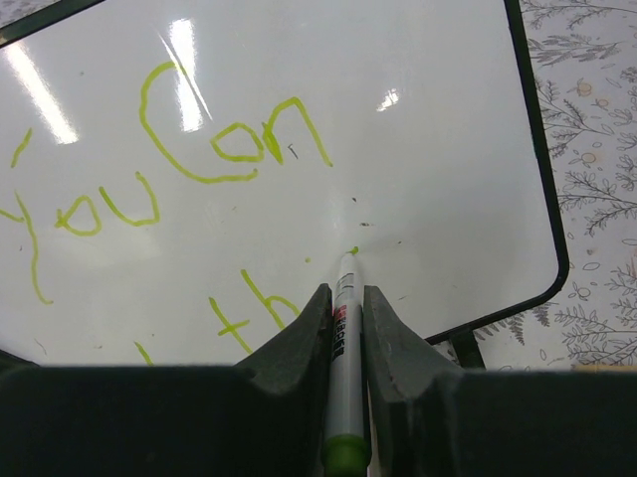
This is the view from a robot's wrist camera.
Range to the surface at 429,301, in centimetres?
22.3cm.
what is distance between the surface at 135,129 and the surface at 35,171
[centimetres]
They're about 4.9cm apart.
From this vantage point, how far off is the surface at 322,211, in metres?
I'd estimate 0.202m.
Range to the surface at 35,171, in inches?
Estimated at 7.6in.
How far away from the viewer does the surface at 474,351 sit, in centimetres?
The surface at 474,351 sits about 23.1cm away.
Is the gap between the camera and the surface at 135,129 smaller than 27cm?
Yep.
